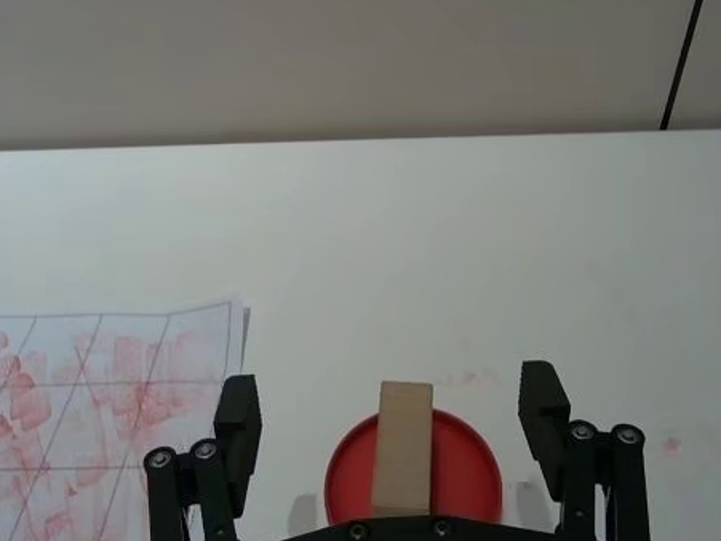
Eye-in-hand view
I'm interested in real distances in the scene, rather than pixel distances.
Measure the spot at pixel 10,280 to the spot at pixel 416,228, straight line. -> 21.0 centimeters
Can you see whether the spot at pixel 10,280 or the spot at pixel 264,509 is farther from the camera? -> the spot at pixel 10,280
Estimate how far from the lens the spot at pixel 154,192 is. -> 36.2 centimeters
